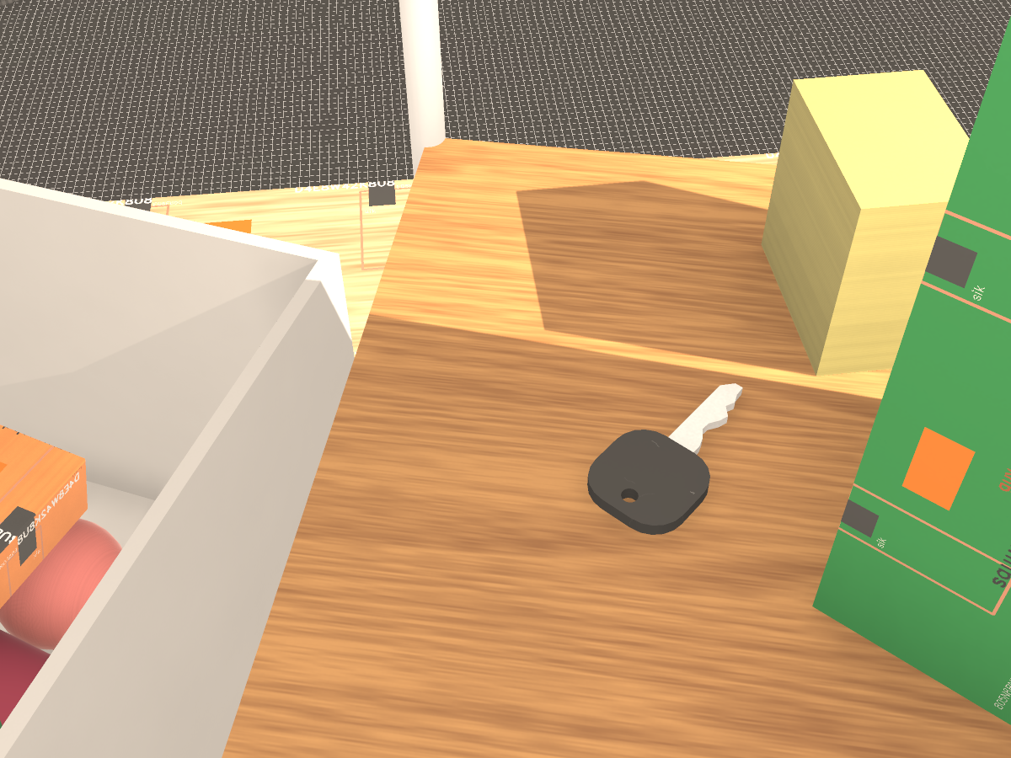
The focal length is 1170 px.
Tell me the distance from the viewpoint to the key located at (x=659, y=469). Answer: 27.2 cm.
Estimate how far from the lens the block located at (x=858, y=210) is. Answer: 25.9 cm.
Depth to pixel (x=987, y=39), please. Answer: 238.1 cm.
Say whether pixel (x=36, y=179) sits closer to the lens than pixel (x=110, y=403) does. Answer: No.
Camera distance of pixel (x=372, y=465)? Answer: 27.8 cm.
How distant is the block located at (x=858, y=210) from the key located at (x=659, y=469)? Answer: 7.4 cm.
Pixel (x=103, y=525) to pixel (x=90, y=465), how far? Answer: 3.6 cm.
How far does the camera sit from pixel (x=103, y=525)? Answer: 65.4 cm.
